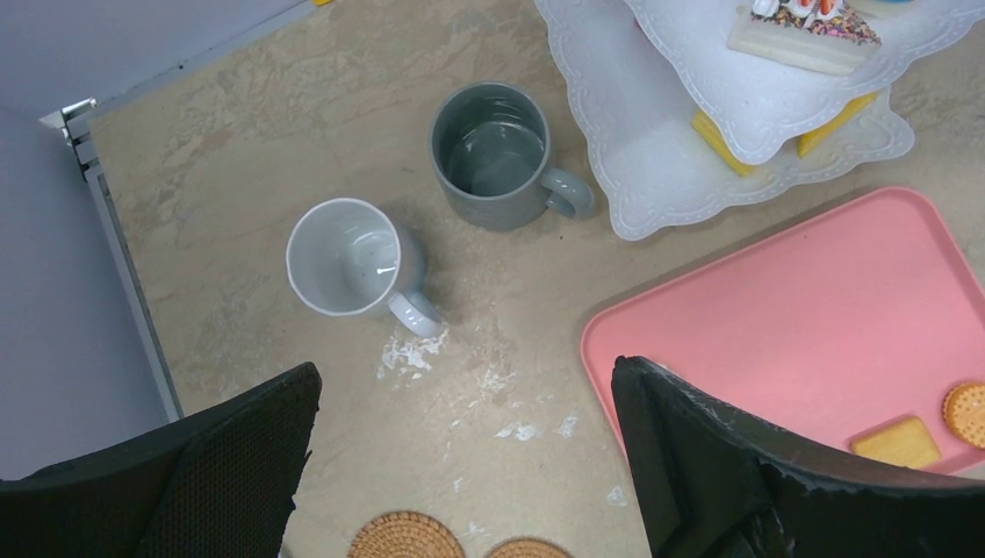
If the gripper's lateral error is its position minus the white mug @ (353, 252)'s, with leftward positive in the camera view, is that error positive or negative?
negative

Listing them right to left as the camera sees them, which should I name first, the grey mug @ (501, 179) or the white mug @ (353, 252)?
the grey mug

